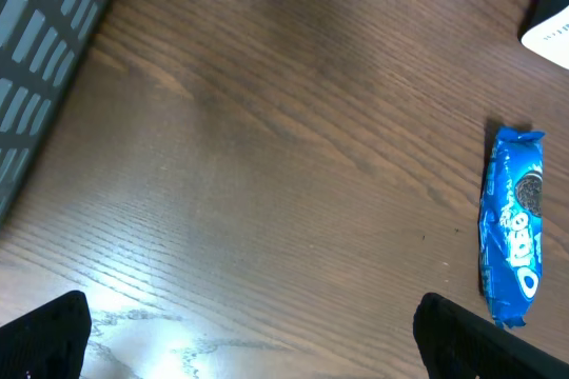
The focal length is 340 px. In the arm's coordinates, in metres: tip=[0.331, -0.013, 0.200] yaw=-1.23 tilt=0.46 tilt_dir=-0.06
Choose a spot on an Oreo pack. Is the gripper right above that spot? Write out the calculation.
Oreo pack: at (511, 216)
Where the gripper would land: (203, 221)
Error right in the image ≈ 0.300 m
Error up in the image ≈ 0.003 m
Image right, in the arm's axes = (cos(yaw), sin(yaw)) = (cos(-1.23), sin(-1.23)) = (0.334, -0.942)
Image up, in the arm's axes = (-sin(yaw), cos(yaw)) = (0.942, 0.334)
Move = error right · image right + error up · image up = 0.300 · (0.334, -0.942) + 0.003 · (0.942, 0.334) = (0.103, -0.282) m
New position = tip + move = (0.331, -0.013) + (0.103, -0.282) = (0.434, -0.295) m
Distance to move = √(0.103² + (-0.282)²) = 0.300 m
Lined up (within 0.02 m)? 0.300 ≥ 0.02, so no
